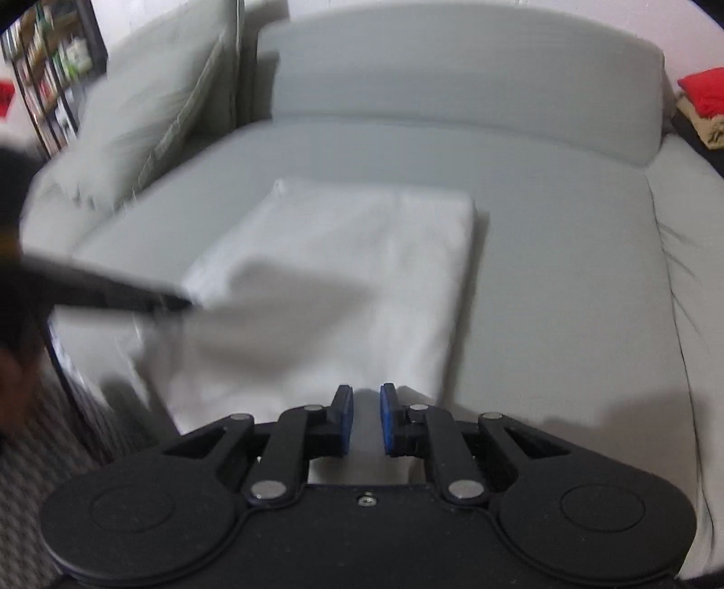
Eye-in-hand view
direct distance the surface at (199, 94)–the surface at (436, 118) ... 50.7 centimetres
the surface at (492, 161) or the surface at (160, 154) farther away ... the surface at (160, 154)
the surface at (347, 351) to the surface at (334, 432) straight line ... 9.4 centimetres
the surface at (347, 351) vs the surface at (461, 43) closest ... the surface at (347, 351)
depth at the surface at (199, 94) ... 54.7 centimetres
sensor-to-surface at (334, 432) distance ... 9.0 centimetres
